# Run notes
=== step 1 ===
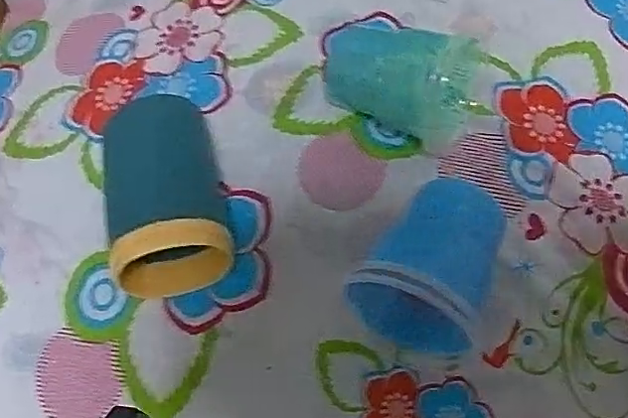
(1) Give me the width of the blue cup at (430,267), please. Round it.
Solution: It measures about 6 cm.
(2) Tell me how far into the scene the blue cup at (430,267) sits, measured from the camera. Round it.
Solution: 27 cm.
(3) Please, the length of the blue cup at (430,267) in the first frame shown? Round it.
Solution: 10 cm end to end.
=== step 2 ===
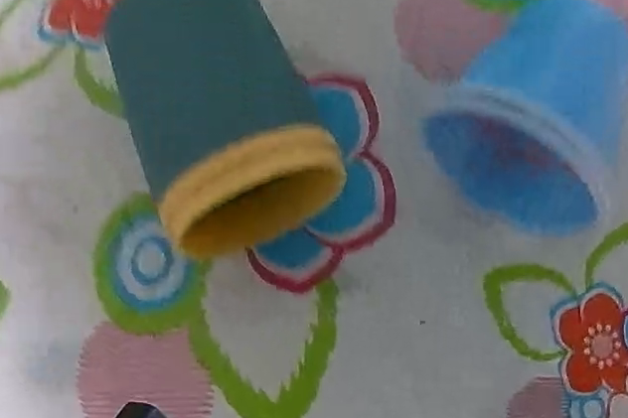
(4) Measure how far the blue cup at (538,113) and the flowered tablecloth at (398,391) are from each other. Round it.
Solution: Somewhere around 11 cm.
